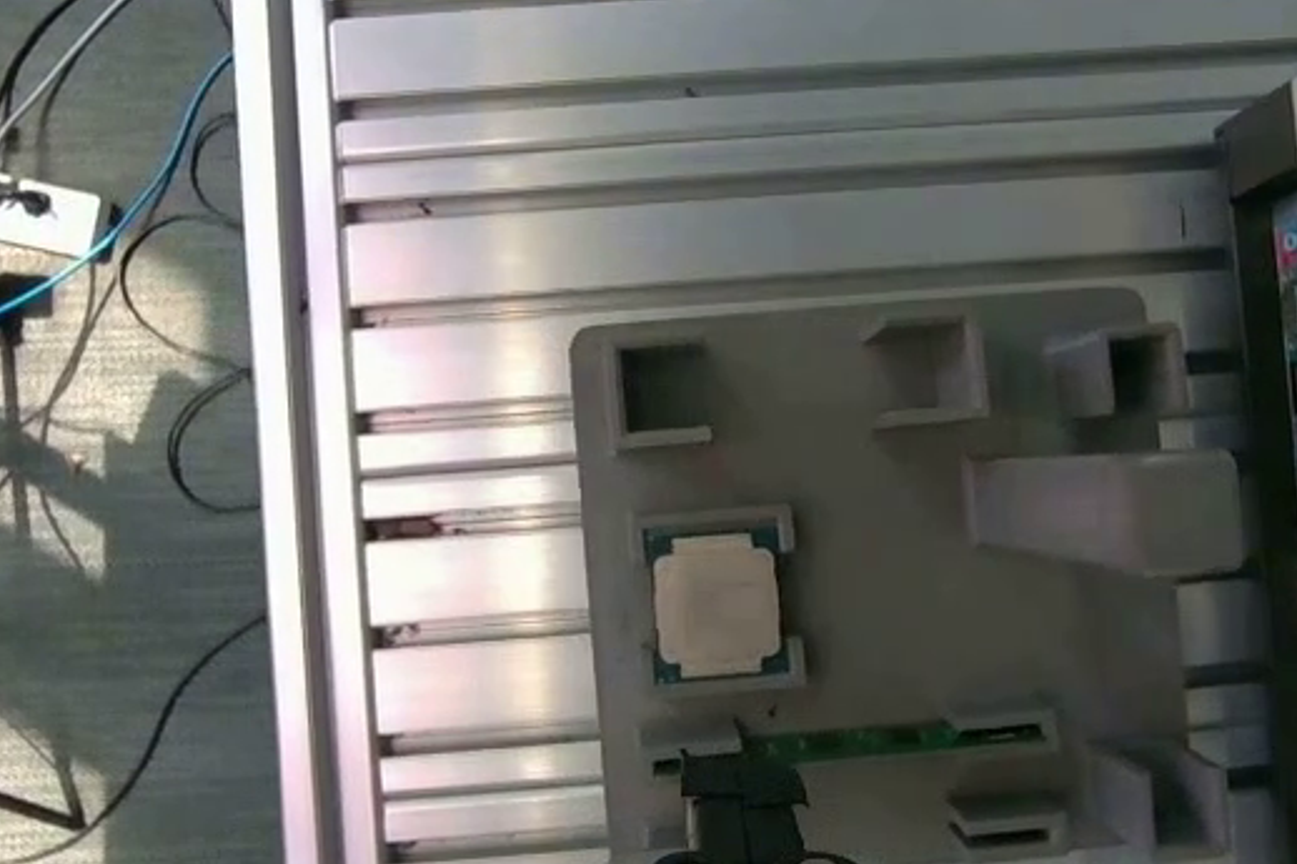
the grey plastic holder seen at (1122,369) grip opening:
4.3 centimeters
distance camera to the grey plastic holder seen at (1122,369):
34.9 centimeters
